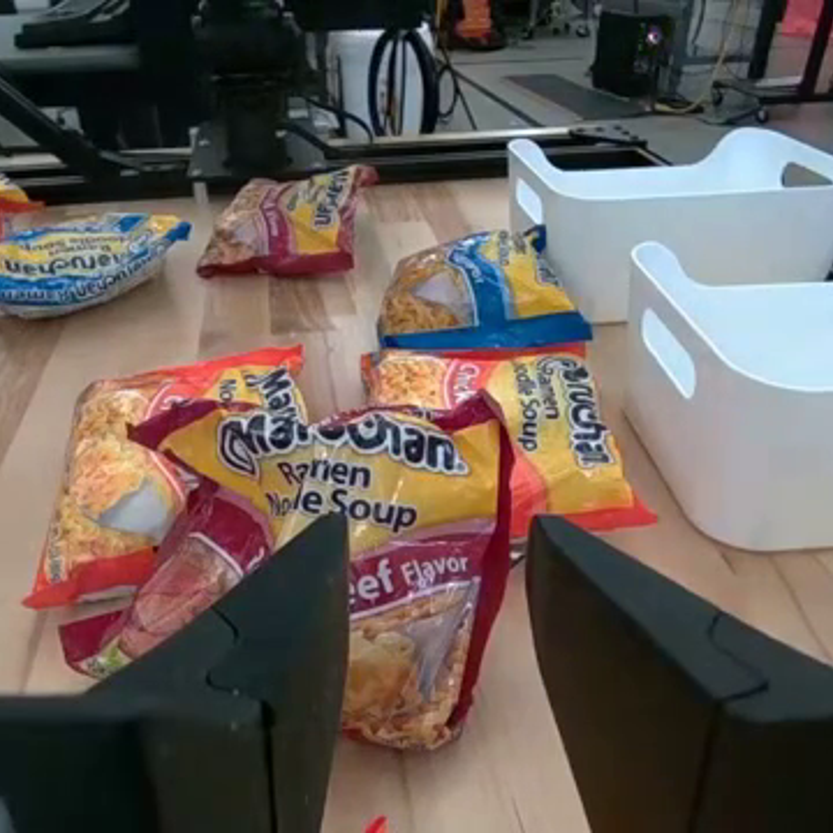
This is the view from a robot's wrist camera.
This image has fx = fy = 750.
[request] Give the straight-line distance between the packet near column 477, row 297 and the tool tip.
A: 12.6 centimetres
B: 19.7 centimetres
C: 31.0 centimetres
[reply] C
